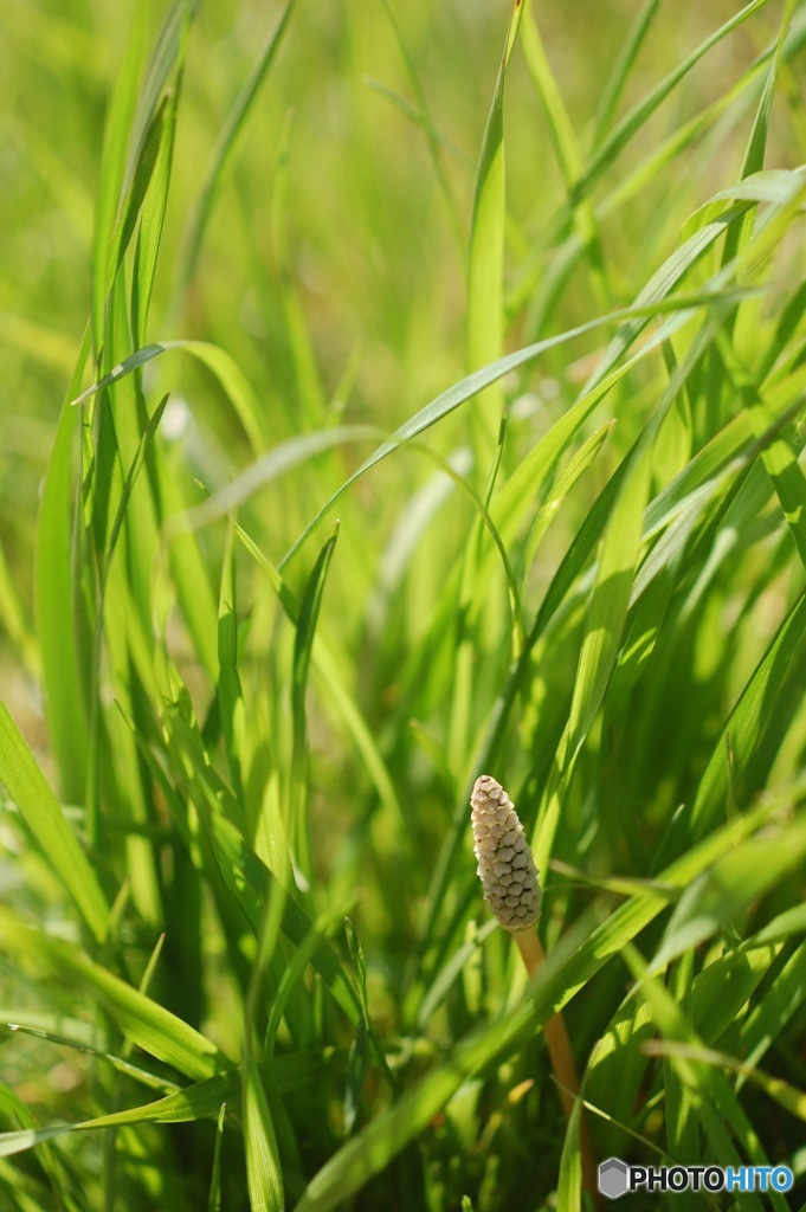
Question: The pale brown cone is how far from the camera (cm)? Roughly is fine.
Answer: 19

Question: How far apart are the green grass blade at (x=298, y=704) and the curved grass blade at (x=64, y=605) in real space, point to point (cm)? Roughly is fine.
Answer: 6

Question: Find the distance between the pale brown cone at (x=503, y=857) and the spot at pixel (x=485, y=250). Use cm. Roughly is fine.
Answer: 11

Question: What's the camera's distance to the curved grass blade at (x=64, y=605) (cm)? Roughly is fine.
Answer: 25

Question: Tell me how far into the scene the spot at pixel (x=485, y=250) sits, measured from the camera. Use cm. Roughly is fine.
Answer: 24

